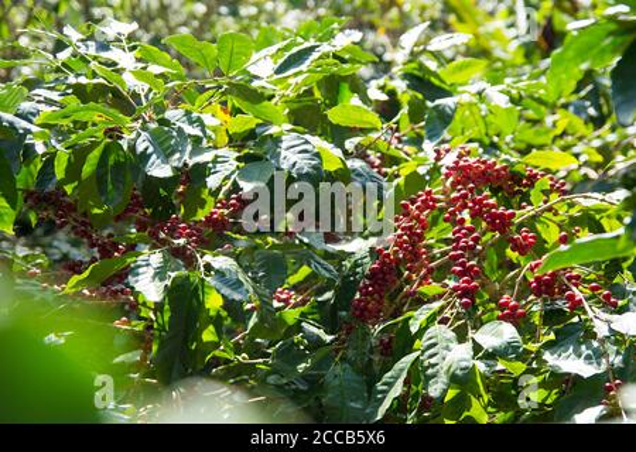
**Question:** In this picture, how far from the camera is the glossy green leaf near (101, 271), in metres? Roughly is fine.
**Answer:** Close to 1.83 metres.

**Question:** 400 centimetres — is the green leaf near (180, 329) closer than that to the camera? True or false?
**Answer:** true

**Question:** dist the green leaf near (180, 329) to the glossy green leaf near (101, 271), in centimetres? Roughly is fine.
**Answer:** About 13 centimetres apart.

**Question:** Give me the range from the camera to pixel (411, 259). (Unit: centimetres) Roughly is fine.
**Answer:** Depth: 190 centimetres.

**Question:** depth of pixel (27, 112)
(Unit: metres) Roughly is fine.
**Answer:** Pixel (27, 112) sits about 1.88 metres away.

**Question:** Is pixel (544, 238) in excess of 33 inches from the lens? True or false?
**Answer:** true

